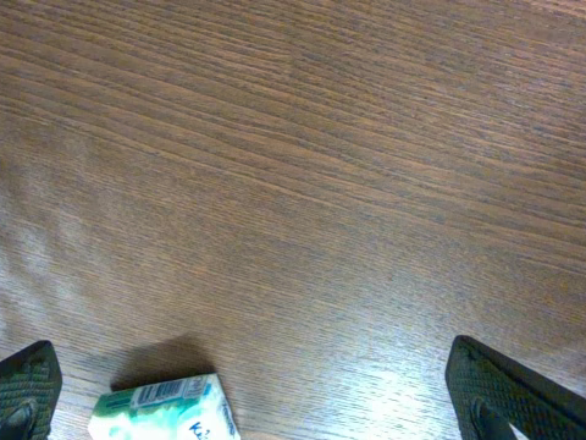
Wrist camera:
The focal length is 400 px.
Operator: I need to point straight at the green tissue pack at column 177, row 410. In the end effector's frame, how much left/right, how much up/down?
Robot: 1.6 in to the left, 4.4 in down.
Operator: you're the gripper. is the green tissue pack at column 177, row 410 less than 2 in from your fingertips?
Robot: No.
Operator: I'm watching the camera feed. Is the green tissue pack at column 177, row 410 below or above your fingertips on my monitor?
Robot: Below.
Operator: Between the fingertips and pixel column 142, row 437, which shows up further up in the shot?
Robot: The fingertips.
